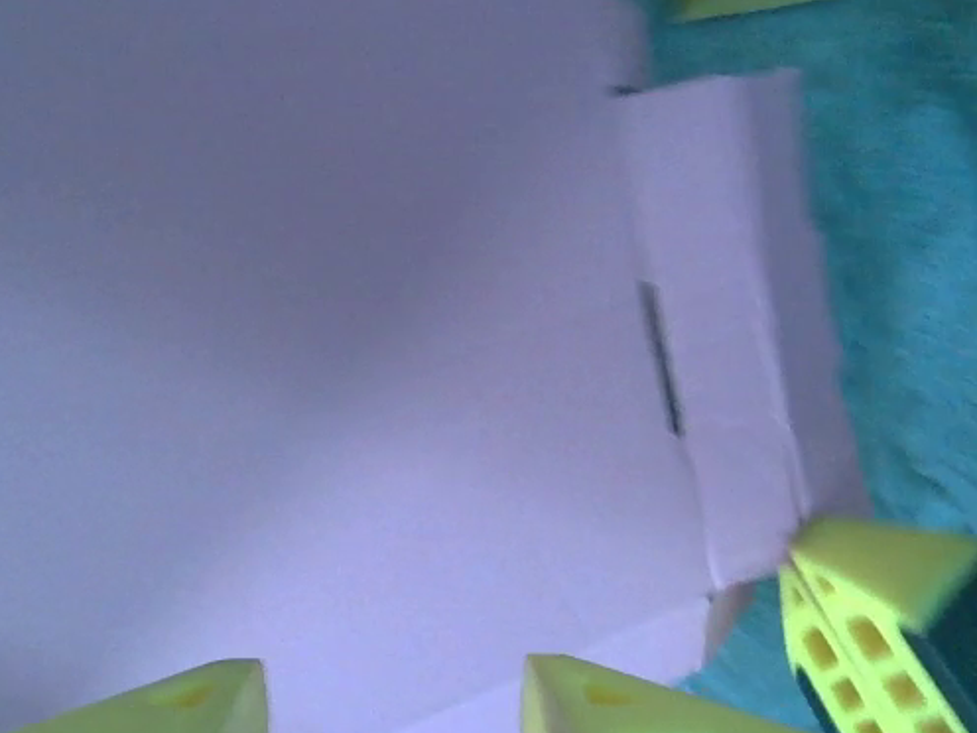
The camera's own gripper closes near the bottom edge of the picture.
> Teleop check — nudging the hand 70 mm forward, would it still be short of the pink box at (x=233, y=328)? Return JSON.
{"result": true}
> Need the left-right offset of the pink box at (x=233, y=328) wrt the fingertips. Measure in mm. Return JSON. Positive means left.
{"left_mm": 39}
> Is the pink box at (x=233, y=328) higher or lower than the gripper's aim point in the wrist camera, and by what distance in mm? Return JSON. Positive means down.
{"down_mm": -7}
